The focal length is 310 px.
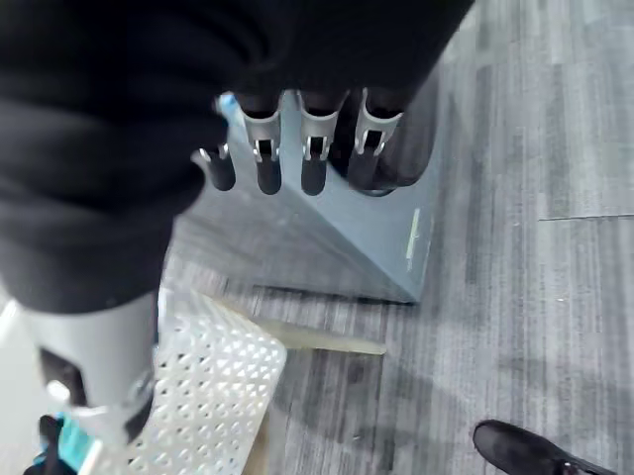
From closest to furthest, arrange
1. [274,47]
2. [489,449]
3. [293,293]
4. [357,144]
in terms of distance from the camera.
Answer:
[274,47]
[357,144]
[489,449]
[293,293]

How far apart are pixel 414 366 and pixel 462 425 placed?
0.428ft

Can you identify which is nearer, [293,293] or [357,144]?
[357,144]

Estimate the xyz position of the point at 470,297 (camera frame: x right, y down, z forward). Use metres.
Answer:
(0.341, 0.090, 0.663)

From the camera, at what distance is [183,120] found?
6.1 cm

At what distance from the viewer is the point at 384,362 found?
0.700 meters

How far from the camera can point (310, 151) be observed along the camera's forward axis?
0.166 meters

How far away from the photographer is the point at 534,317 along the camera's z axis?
0.602 m

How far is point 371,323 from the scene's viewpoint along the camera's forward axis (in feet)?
2.444

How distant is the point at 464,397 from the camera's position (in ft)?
2.002

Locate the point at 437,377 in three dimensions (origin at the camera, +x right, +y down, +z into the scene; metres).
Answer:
(0.262, 0.253, 0.642)

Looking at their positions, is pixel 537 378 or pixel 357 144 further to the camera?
pixel 537 378

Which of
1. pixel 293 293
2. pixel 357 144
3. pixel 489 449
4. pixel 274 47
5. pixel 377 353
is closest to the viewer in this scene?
pixel 274 47

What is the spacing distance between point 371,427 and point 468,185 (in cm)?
59.7

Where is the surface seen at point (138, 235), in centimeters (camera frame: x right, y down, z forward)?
(-3.8, -0.5, 6.9)

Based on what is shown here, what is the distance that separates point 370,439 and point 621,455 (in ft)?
1.368

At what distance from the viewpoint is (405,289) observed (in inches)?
24.81

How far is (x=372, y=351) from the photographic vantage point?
674 mm

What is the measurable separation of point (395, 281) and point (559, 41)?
762mm

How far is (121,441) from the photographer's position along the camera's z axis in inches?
4.20

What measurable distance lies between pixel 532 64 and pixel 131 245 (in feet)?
3.419

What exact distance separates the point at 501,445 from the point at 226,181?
61.4 cm

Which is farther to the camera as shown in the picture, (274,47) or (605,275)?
(605,275)
